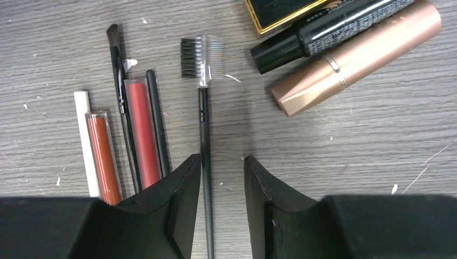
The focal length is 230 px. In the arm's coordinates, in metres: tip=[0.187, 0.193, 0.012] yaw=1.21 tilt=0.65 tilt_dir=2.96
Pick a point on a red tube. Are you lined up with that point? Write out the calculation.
Red tube: at (141, 132)
Where the gripper would land if lowered vertically: (221, 158)
Gap right in the picture ≈ -0.049 m
Gap up in the picture ≈ 0.019 m
Picture right, in the arm's axes = (cos(yaw), sin(yaw)) = (cos(1.21), sin(1.21)) = (0.353, 0.936)
Picture up, in the arm's axes = (-sin(yaw), cos(yaw)) = (-0.936, 0.353)
Move = gap right × picture right + gap up × picture up = -0.049 × (0.353, 0.936) + 0.019 × (-0.936, 0.353) = (-0.035, -0.039) m
Target = tip + move = (0.187, 0.193) + (-0.035, -0.039) = (0.152, 0.154) m
Length of the move = √((-0.035)² + (-0.039)²) = 0.052 m
Lined up (within 0.02 m)? 0.052 ≥ 0.02, so no
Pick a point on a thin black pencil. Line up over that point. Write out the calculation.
Thin black pencil: at (156, 118)
Where the gripper would land if lowered vertically: (221, 158)
Gap right in the picture ≈ -0.041 m
Gap up in the picture ≈ 0.026 m
Picture right, in the arm's axes = (cos(yaw), sin(yaw)) = (cos(1.21), sin(1.21)) = (0.353, 0.936)
Picture up, in the arm's axes = (-sin(yaw), cos(yaw)) = (-0.936, 0.353)
Move = gap right × picture right + gap up × picture up = -0.041 × (0.353, 0.936) + 0.026 × (-0.936, 0.353) = (-0.039, -0.029) m
Target = tip + move = (0.187, 0.193) + (-0.039, -0.029) = (0.148, 0.164) m
Length of the move = √((-0.039)² + (-0.029)²) = 0.049 m
Lined up to begin with (within 0.02 m)? 0.049 ≥ 0.02, so no
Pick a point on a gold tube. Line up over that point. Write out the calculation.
Gold tube: at (358, 56)
Where the gripper would land if lowered vertically: (221, 158)
Gap right in the picture ≈ 0.071 m
Gap up in the picture ≈ 0.062 m
Picture right, in the arm's axes = (cos(yaw), sin(yaw)) = (cos(1.21), sin(1.21)) = (0.353, 0.936)
Picture up, in the arm's axes = (-sin(yaw), cos(yaw)) = (-0.936, 0.353)
Move = gap right × picture right + gap up × picture up = 0.071 × (0.353, 0.936) + 0.062 × (-0.936, 0.353) = (-0.033, 0.088) m
Target = tip + move = (0.187, 0.193) + (-0.033, 0.088) = (0.154, 0.281) m
Length of the move = √((-0.033)² + 0.088²) = 0.094 m
Lined up to begin with (within 0.02 m)? 0.094 ≥ 0.02, so no
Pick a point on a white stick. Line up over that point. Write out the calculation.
White stick: at (84, 135)
Where the gripper would land if lowered vertically: (221, 158)
Gap right in the picture ≈ -0.091 m
Gap up in the picture ≈ 0.015 m
Picture right, in the arm's axes = (cos(yaw), sin(yaw)) = (cos(1.21), sin(1.21)) = (0.353, 0.936)
Picture up, in the arm's axes = (-sin(yaw), cos(yaw)) = (-0.936, 0.353)
Move = gap right × picture right + gap up × picture up = -0.091 × (0.353, 0.936) + 0.015 × (-0.936, 0.353) = (-0.046, -0.080) m
Target = tip + move = (0.187, 0.193) + (-0.046, -0.080) = (0.141, 0.113) m
Length of the move = √((-0.046)² + (-0.080)²) = 0.092 m
Lined up to begin with (within 0.02 m)? 0.092 ≥ 0.02, so no
